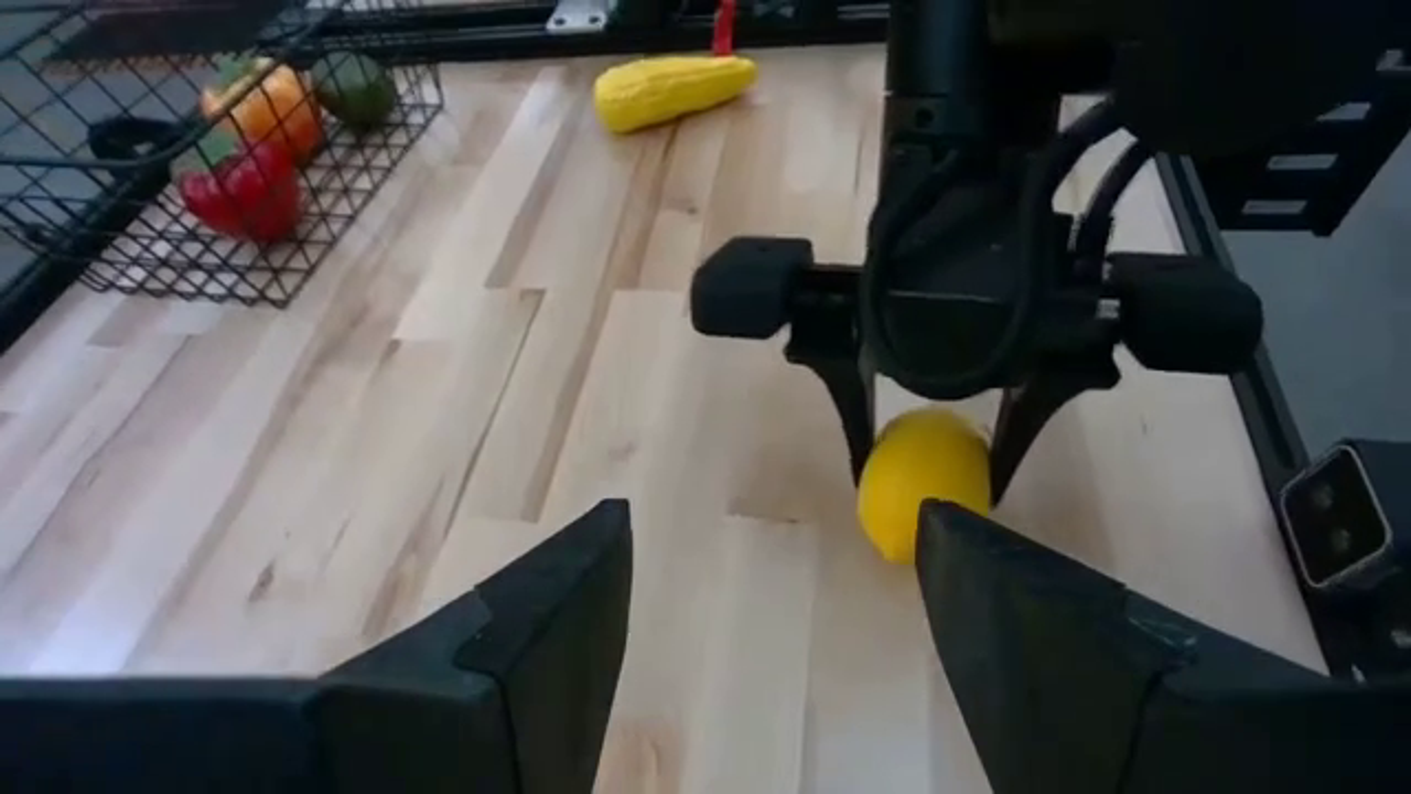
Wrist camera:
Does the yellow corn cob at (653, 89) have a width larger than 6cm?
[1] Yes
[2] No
2
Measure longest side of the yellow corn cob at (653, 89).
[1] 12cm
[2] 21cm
1
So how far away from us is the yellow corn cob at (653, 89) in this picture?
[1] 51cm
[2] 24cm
1
